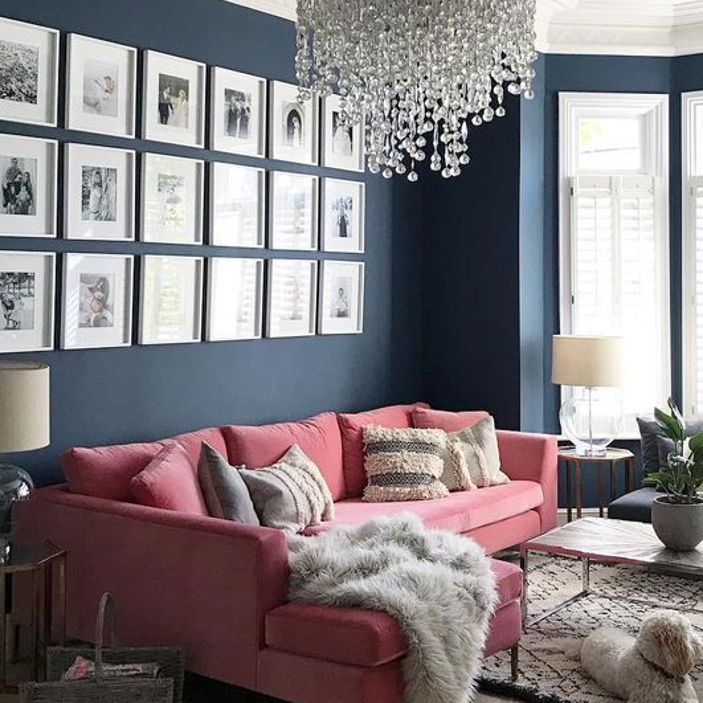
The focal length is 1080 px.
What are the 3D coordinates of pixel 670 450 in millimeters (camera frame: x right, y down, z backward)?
(1735, 540, -5816)

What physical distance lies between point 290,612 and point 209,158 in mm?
2444

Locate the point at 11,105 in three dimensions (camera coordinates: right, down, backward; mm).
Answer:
(-1302, -941, -4221)

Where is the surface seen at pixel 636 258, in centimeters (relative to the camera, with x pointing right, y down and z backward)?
(172, -56, -651)

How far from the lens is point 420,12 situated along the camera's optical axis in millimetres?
3393

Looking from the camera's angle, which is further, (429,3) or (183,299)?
(183,299)

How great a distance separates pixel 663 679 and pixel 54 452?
252cm

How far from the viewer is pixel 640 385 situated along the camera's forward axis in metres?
6.53

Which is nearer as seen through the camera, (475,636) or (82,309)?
(475,636)

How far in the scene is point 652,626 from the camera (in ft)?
11.8

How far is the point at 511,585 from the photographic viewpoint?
154 inches

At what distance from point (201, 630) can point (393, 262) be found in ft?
10.6

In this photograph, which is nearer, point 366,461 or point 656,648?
point 656,648

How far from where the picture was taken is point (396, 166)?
374 cm

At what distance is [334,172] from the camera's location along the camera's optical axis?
5830 millimetres

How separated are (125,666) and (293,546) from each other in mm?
691

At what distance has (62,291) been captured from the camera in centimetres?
443

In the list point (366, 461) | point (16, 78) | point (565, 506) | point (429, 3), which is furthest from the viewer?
point (565, 506)

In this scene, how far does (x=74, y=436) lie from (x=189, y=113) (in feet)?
5.09

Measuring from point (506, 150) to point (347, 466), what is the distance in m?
2.16

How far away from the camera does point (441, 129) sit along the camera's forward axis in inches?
272

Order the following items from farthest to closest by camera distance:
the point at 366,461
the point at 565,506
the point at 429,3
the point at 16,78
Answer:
the point at 565,506, the point at 366,461, the point at 16,78, the point at 429,3

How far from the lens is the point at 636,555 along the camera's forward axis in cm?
433
